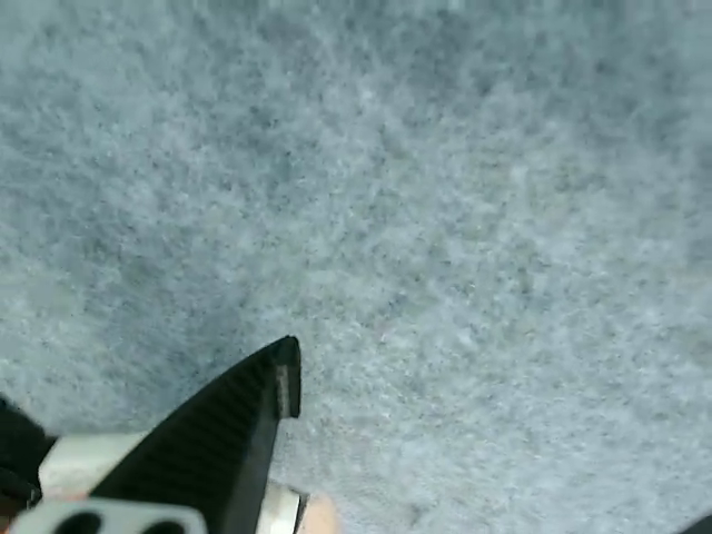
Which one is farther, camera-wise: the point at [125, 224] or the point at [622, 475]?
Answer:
point at [622, 475]
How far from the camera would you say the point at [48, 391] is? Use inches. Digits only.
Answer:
7.4
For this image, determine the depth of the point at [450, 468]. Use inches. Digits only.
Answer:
7.6
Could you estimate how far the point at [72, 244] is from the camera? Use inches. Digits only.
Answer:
6.0
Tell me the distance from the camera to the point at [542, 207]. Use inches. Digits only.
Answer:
5.2
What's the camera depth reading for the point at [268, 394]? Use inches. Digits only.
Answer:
4.5
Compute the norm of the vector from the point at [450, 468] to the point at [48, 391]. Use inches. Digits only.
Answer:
6.0
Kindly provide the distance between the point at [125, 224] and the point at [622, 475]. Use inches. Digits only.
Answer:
7.6
